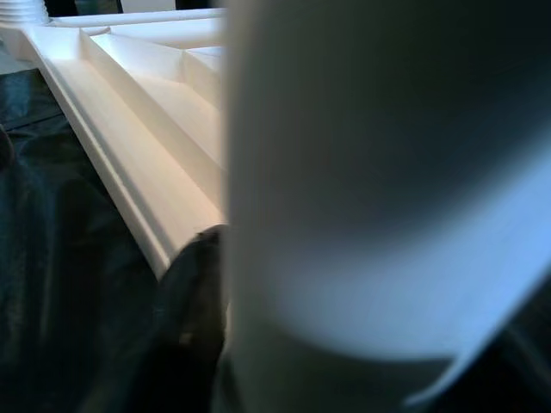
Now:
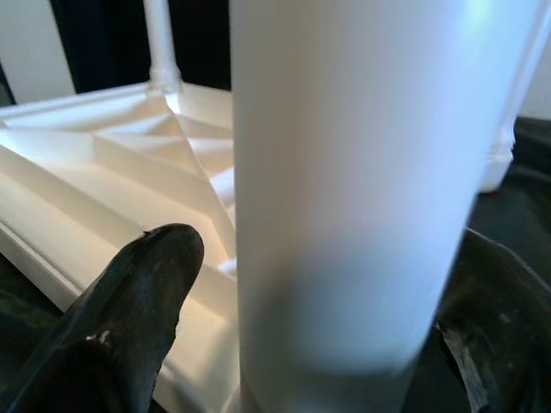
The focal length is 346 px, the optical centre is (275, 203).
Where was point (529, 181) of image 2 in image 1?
out of view
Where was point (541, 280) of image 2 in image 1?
on the gripper
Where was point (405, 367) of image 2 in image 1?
on the gripper
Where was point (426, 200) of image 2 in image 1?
out of view
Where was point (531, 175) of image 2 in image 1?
out of view
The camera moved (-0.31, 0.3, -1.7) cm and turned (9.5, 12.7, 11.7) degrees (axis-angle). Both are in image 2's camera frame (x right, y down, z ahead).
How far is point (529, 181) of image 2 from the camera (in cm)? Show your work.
Same point in image 1: out of view, so can't triangulate
Depth ≈ 30.0 cm
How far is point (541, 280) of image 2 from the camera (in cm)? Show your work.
Same point in image 1: it moves with the camera, so can't triangulate
Depth ≈ 6.4 cm
